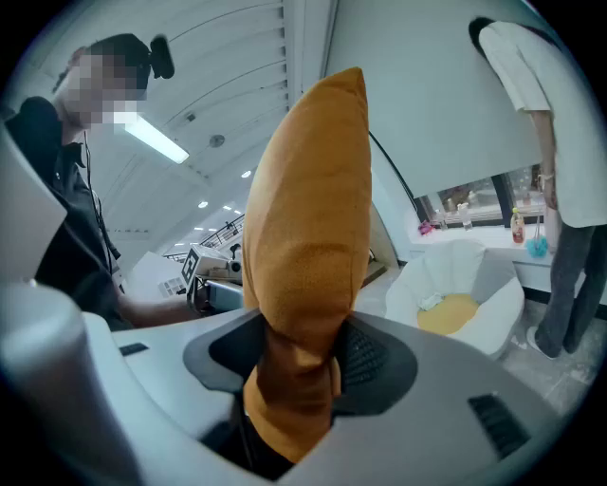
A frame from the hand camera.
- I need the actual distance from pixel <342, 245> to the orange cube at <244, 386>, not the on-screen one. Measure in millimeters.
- This image doesn't seem to have an orange cube in it.
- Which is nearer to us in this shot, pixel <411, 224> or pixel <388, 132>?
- pixel <388, 132>
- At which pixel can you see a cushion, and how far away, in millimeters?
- <309, 248>, 69 millimetres
